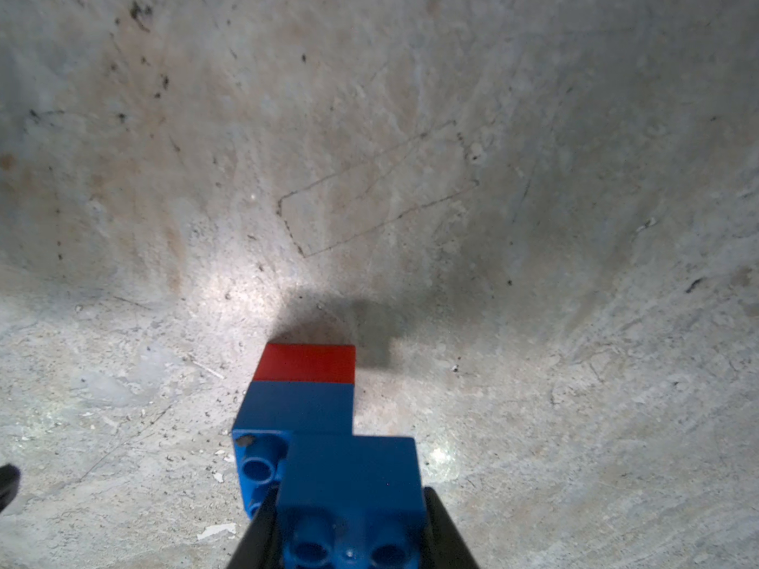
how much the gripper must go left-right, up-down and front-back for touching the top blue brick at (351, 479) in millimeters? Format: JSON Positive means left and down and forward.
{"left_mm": -1, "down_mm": -15, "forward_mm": -4}

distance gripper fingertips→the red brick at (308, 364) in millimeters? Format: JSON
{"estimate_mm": 41}

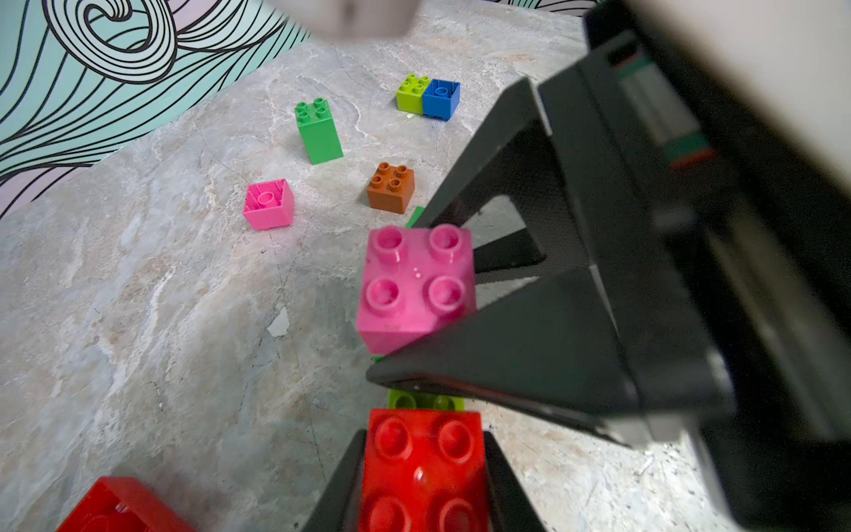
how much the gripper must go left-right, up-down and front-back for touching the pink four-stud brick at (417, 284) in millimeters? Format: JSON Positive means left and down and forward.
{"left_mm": 1, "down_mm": -49, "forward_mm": 8}

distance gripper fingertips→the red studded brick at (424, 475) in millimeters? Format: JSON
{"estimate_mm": 21}

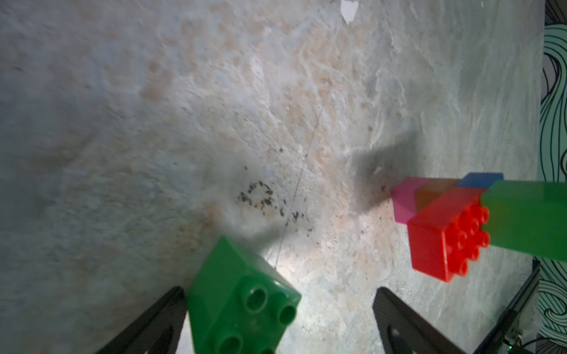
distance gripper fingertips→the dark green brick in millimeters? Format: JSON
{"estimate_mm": 26}

